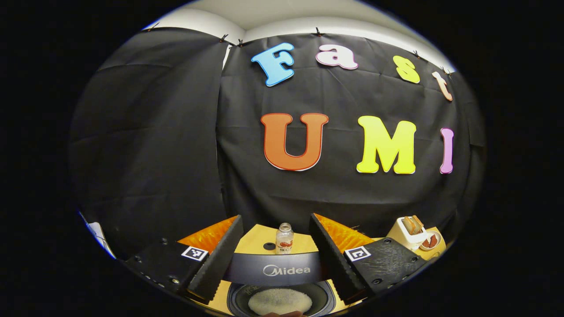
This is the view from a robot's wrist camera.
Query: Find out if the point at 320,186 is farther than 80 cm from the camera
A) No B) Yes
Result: A
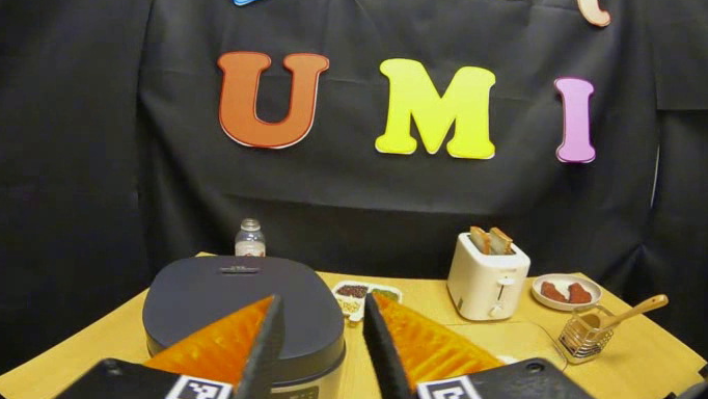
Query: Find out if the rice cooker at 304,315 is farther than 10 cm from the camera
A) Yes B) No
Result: A
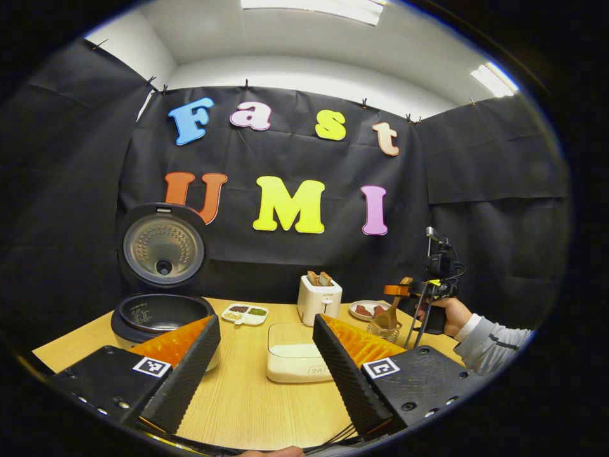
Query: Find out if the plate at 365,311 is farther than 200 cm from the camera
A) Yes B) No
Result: B
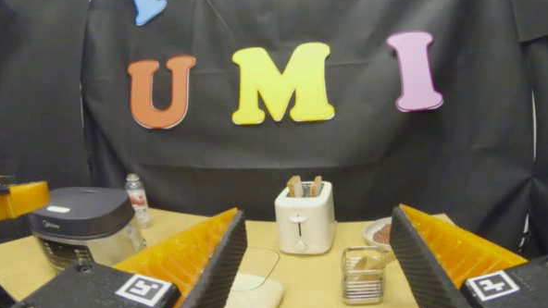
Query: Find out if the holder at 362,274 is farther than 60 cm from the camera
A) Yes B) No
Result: B
